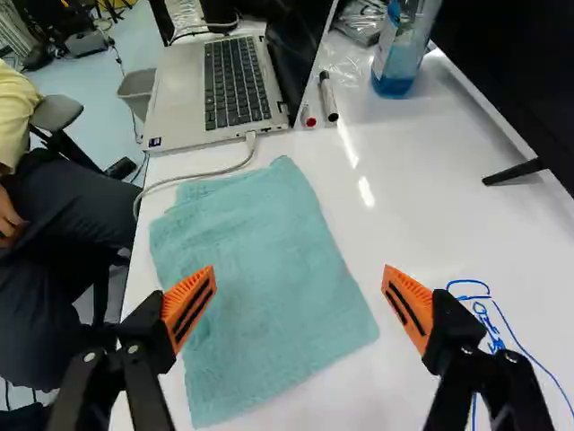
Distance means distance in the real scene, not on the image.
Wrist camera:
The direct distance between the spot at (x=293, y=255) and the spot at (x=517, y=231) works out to 26.1cm.
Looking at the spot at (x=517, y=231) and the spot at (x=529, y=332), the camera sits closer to the spot at (x=529, y=332).
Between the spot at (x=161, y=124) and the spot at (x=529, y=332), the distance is 52.4cm.
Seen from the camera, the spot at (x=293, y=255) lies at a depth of 22.1cm.
